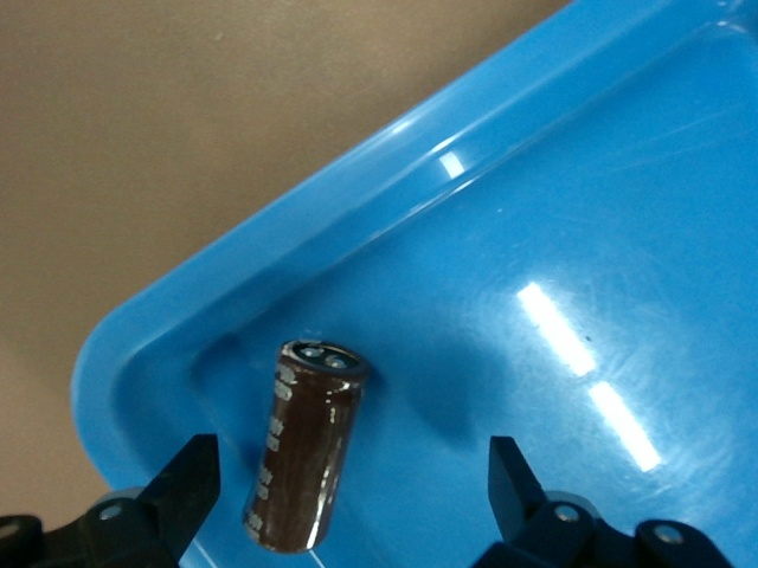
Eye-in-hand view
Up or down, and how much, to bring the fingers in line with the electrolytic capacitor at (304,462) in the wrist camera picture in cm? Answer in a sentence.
You need 1.4cm up.
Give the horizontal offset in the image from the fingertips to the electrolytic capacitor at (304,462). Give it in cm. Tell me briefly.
Should be 1.3cm left.
